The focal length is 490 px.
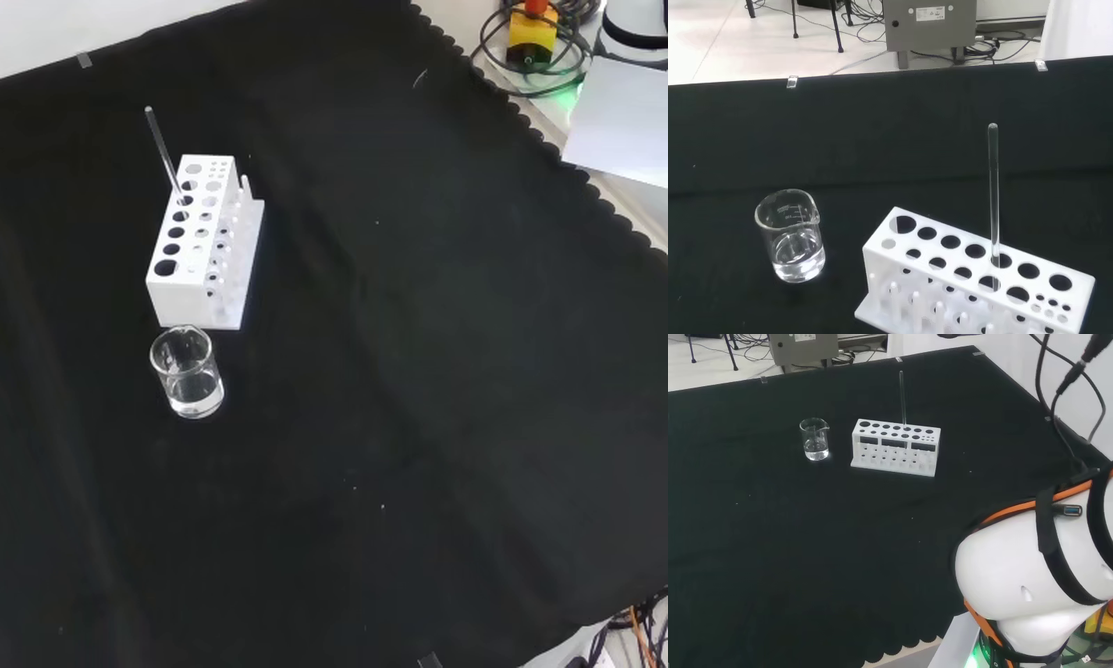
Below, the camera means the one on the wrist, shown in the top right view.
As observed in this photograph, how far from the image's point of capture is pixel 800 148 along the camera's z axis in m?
0.823

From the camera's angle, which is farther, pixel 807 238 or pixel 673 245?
pixel 673 245

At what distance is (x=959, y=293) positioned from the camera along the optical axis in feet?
1.611

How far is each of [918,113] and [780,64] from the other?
6.397 ft

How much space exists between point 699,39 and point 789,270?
2717 millimetres

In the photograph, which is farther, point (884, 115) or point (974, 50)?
point (974, 50)

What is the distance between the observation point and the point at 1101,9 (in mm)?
1409

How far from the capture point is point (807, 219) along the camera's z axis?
61.3 cm

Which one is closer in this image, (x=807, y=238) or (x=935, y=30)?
(x=807, y=238)

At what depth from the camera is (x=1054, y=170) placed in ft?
2.424

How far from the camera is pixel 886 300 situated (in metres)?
0.551

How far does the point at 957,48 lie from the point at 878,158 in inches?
74.33

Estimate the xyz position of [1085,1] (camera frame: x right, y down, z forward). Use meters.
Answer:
(0.584, -0.494, 1.470)

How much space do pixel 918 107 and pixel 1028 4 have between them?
204.6cm

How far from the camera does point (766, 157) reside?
81.2 cm

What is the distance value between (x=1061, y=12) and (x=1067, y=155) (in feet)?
3.316

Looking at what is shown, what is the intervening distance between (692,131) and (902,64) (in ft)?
5.949

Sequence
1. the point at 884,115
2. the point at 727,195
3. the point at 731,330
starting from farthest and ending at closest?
1. the point at 884,115
2. the point at 727,195
3. the point at 731,330

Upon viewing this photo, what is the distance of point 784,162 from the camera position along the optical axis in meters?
0.797

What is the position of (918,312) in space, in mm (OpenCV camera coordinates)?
(30, 154, 520)

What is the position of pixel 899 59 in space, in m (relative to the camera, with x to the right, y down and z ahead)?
(0.046, -0.566, 2.570)

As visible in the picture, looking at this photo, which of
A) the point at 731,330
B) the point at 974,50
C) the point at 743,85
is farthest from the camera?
the point at 974,50

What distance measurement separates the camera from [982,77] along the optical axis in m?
0.968
